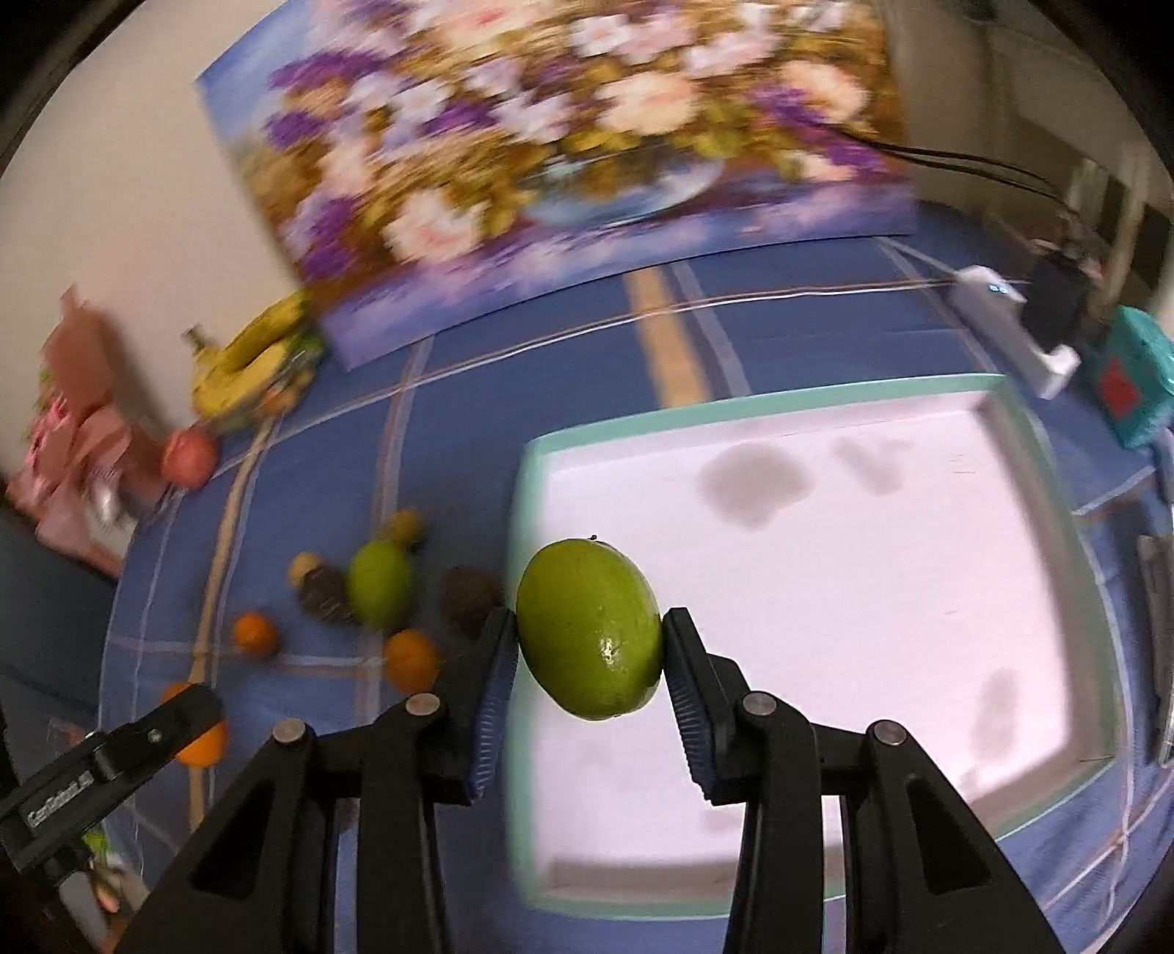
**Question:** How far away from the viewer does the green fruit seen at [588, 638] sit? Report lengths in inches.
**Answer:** Around 4.0 inches.

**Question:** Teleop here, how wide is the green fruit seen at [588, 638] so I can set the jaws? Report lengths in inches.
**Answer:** Around 1.4 inches.

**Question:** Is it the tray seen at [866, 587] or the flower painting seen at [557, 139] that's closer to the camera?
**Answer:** The tray.

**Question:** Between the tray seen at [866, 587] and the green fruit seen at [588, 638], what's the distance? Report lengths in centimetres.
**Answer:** Around 15.1 centimetres.

